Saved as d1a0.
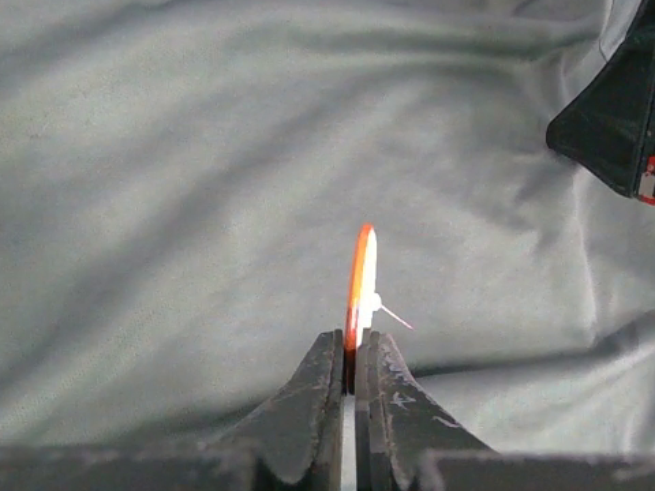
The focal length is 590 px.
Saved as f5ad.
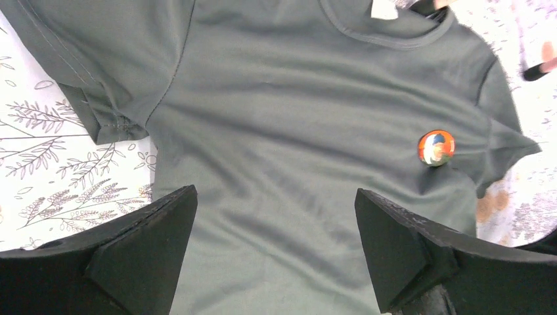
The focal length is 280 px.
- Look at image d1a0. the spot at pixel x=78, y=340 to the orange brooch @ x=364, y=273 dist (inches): 5.7
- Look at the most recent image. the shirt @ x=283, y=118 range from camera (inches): 10.6
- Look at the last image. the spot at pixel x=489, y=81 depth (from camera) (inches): 15.0
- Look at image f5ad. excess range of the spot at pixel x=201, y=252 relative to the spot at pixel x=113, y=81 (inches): 1.4
